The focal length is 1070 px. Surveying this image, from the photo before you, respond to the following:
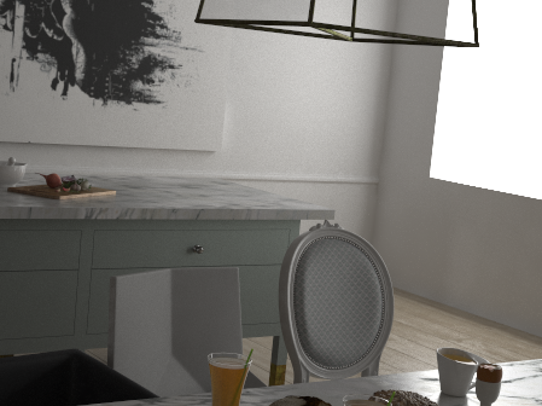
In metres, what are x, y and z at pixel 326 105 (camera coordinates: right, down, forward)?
(0.32, -0.57, 6.25)

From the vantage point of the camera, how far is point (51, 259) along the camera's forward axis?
11.3 ft

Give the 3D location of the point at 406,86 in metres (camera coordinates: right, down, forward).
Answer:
(0.80, -0.69, 6.35)

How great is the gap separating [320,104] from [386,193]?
71 centimetres

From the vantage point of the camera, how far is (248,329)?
3915mm

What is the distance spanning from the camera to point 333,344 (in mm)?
2744

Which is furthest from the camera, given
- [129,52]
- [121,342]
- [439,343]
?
[129,52]

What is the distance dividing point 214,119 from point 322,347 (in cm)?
322

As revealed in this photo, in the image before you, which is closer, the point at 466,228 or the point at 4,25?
the point at 4,25

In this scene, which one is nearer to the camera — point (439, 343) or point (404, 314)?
point (439, 343)

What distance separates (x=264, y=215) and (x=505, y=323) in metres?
2.35

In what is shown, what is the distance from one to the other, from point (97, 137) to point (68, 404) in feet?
11.0

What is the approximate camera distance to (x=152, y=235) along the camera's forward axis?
3.64 m

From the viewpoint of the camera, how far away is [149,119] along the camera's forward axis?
18.3 ft

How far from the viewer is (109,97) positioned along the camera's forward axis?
17.9ft

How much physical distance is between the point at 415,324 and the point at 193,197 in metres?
1.96

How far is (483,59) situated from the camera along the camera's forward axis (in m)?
6.39

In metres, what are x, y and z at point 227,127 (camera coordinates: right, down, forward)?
(-0.24, -0.42, 5.91)

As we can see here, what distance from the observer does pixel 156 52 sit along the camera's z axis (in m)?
5.56

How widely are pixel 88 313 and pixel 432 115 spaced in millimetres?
3144

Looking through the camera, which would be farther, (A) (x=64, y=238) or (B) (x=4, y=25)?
(B) (x=4, y=25)

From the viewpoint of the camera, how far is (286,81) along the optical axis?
6077 millimetres

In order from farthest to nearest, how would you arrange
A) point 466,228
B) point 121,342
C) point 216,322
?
point 466,228 → point 216,322 → point 121,342
